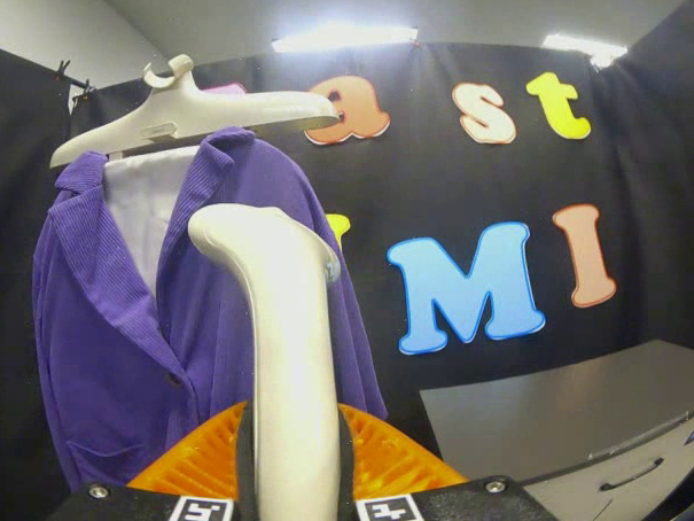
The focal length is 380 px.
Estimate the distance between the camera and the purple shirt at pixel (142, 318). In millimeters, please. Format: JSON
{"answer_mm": 298}
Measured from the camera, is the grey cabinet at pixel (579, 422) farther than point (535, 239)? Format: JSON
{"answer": false}
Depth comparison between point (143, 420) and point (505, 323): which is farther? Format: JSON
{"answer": "point (505, 323)"}
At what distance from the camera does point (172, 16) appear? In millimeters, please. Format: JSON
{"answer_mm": 1920}
